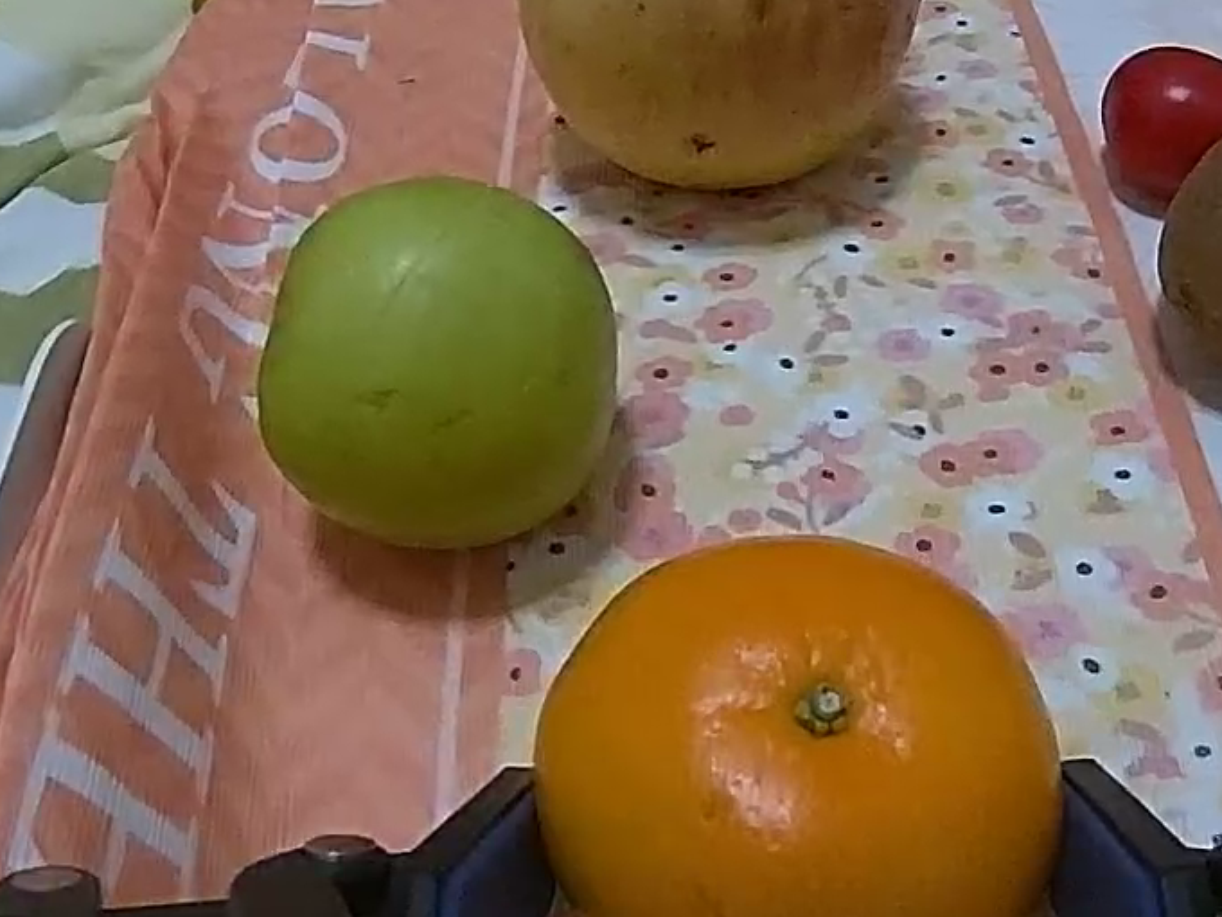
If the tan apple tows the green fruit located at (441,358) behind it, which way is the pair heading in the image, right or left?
right
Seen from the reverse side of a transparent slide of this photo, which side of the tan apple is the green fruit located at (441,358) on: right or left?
right
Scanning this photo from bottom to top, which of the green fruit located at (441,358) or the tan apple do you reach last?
the tan apple
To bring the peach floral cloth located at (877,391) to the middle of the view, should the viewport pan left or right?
right
